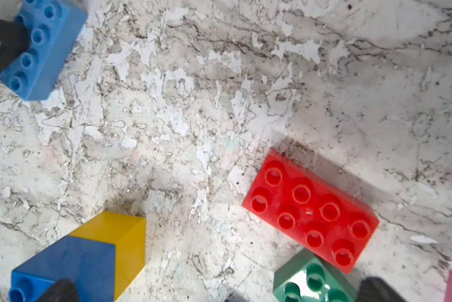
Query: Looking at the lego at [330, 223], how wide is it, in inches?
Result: 1.3 inches
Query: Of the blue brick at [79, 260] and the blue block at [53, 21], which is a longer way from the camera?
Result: the blue block
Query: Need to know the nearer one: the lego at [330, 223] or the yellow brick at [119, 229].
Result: the lego
